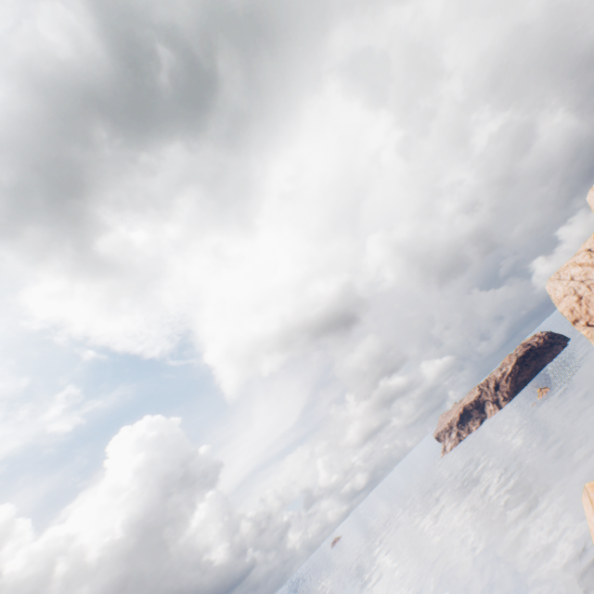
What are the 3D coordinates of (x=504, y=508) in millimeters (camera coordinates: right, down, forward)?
(50593, 51499, 72438)

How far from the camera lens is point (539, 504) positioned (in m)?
61.7

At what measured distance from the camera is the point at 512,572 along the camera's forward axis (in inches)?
2044

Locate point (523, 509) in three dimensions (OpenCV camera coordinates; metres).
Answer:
(49.81, 46.55, 65.19)

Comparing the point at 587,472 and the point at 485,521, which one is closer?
the point at 587,472

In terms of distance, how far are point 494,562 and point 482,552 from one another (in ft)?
23.7

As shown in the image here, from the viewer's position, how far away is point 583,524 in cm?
4744

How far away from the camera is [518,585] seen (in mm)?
48406

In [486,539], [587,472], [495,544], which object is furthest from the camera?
[486,539]

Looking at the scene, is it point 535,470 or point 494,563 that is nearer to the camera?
point 494,563

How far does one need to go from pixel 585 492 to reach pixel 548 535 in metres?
55.0

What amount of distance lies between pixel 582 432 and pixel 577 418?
10452 mm

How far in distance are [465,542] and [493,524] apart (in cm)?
973

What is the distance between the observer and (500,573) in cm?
5438

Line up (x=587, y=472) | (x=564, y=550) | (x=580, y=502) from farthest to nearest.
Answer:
(x=587, y=472) > (x=580, y=502) > (x=564, y=550)

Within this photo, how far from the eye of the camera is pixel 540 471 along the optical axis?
72312 millimetres

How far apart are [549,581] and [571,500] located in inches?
688

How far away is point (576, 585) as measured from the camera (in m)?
39.8

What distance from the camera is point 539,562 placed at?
4856 centimetres

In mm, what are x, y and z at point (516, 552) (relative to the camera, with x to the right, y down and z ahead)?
(40879, 47621, 55312)

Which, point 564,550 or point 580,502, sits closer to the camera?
point 564,550

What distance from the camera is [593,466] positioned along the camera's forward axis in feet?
188

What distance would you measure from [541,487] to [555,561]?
81.8 ft
